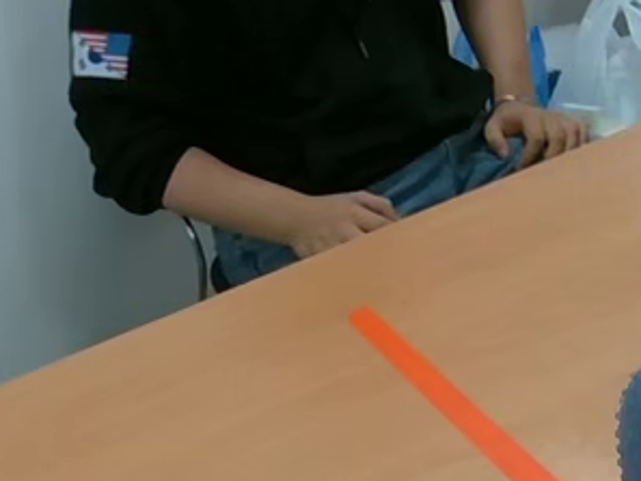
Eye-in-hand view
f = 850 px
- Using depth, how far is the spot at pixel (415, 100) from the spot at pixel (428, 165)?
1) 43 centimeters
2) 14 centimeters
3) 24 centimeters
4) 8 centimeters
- 4
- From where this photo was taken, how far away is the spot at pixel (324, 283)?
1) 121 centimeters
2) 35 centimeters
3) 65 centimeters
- 3
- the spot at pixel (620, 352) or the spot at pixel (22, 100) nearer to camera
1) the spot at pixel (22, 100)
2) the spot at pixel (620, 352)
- 2
